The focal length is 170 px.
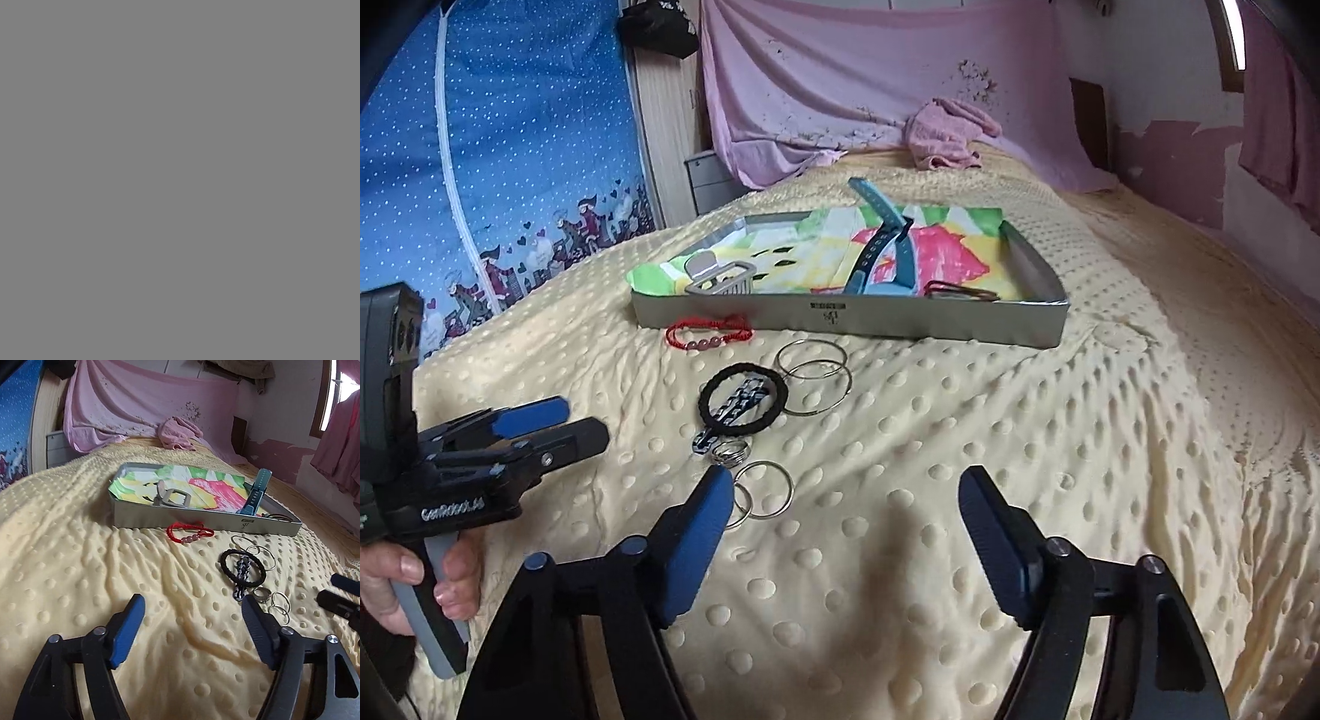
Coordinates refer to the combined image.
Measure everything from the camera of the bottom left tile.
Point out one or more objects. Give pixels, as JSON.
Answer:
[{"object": "small rings", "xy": [275, 602]}]

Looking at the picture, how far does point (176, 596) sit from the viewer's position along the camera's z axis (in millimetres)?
141

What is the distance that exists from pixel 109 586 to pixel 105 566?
23mm

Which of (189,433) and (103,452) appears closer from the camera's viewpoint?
(103,452)

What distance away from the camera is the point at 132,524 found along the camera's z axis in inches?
7.75

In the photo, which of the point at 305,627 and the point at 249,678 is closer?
the point at 249,678

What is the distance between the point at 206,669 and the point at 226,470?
74.6 cm

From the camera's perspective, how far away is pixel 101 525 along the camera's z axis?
19.0 cm

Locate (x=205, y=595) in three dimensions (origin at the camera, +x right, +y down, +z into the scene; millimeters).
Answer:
(23, 50, 148)

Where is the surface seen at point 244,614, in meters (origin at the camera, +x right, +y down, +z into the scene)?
(0.044, 0.050, 0.101)

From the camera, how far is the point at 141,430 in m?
1.11

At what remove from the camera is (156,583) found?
0.14 m

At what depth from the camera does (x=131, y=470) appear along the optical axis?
1.230 ft

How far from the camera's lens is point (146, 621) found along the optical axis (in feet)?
0.38

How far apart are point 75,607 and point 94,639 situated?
5.3cm

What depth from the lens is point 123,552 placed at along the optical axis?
16.0 cm

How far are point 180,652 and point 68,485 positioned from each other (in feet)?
1.00
